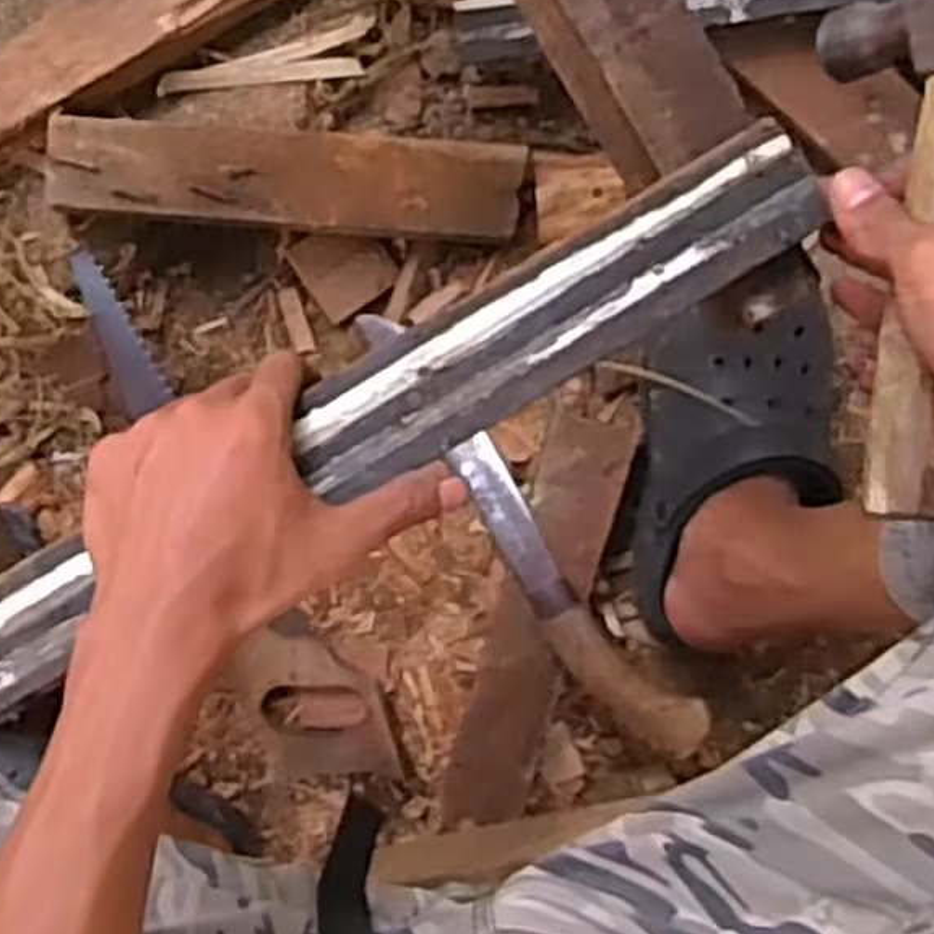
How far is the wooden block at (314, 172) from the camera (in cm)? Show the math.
Opposite edges: (46, 160), (521, 196)
Physical size ≈ 32.7 cm
Apparent size = √((521 − 46)² + (196 − 160)²) = 476 px
Focal length ≈ 1200 px
Distance from the camera = focal length × physical size / apparent size = 1200 × 32.7 / 476 = 82.4 cm
